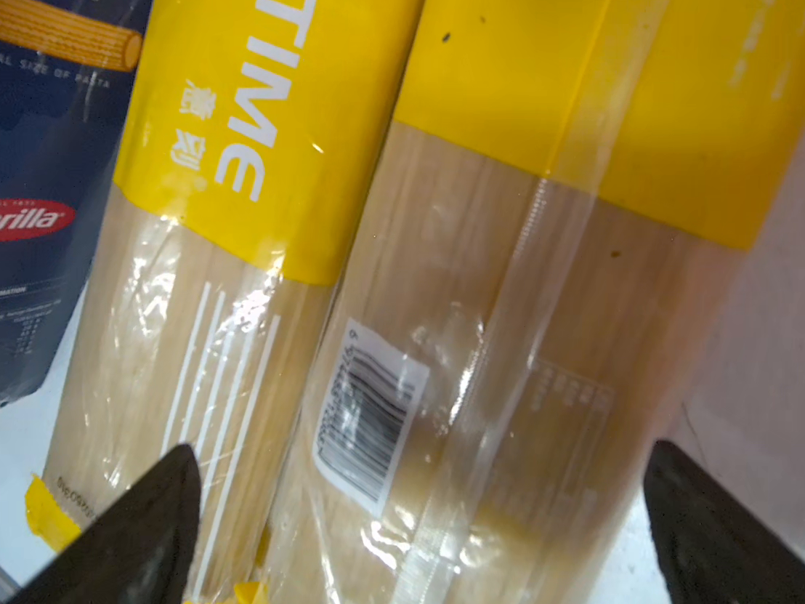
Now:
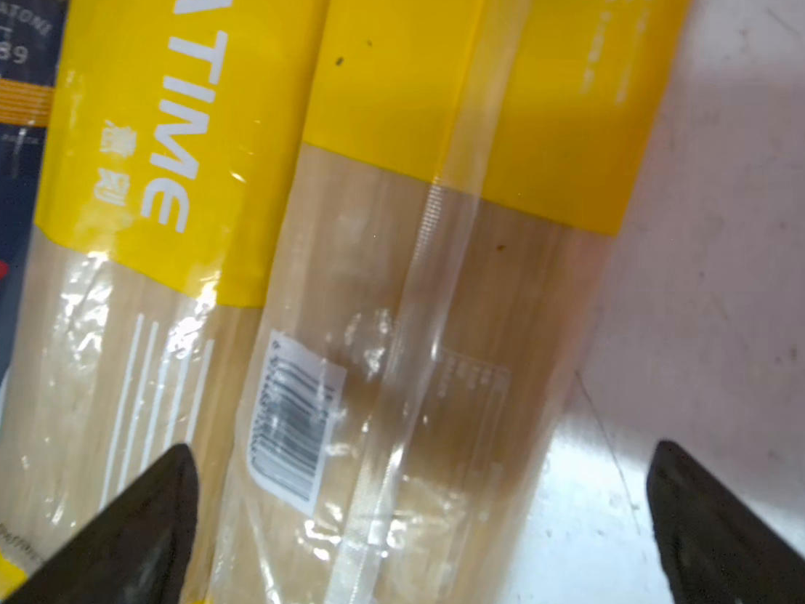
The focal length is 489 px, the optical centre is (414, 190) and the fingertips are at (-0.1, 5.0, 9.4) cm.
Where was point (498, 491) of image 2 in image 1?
[589, 520]
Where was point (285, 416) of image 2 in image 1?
[359, 410]
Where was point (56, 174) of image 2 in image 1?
[137, 133]
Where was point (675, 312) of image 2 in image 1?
out of view
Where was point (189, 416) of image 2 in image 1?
[251, 392]
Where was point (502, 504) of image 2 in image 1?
[591, 533]
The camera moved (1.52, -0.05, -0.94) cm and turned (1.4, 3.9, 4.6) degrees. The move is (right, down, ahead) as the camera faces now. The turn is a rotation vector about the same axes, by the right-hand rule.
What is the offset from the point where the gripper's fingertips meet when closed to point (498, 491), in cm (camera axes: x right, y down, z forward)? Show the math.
Same point in image 1: (589, 520)
Lens distortion: small
Corrected for the turn = (589, 520) rotated by (-1.4, -3.9, -4.6) degrees = (581, 516)
Shift in x = 581 − 498 = 83 px
Pixels from centre = 581 − 414 = 167 px
Depth = (focal length × move right − pixels from centre × move ahead) / shift = (489 × 1.52 − 167 × (-0.94)) / 83 = (743.28 − (-156.98)) / 83 = 900.26 / 83 = 10.8 cm
Right of the camera ≈ 1.9 cm
Down from the camera ≈ 6.2 cm
From the fingertips = (right, down, depth) − fingertips = (1.9, 6.2, 10.8) − (-0.1, 5.0, 9.4) = (2.0, 1.2, 1.4) cm
If I closed now, would that point be between the fingertips? maybe
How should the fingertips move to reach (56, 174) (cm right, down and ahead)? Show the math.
Same point in image 1: (137, 133)
Lens distortion: small
Corrected for the turn = (137, 133) rotated by (-1.4, -3.9, -4.6) degrees = (88, 168)
Shift in x = 88 − 56 = 32 px
Pixels from centre = 88 − 414 = -326 px
Depth = (focal length × move right − pixels from centre × move ahead) / shift = (489 × 1.52 − (-326) × (-0.94)) / 32 = (743.28 − 306.44) / 32 = 436.84 / 32 = 13.7 cm
Right of the camera = (x − centre x) × depth / focal length = (56 − 414) × 13.7 / 489 = -10.0 cm
Down from the camera = (y − centre y) × depth / focal length = (174 − 190) × 13.7 / 489 = -0.4 cm
From the fingertips = (right, down, depth) − fingertips = (-10.0, -0.4, 13.7) − (-0.1, 5.0, 9.4) = (-9.9, -5.4, 4.3) cm
If I closed now, would that point be between the fingertips? no
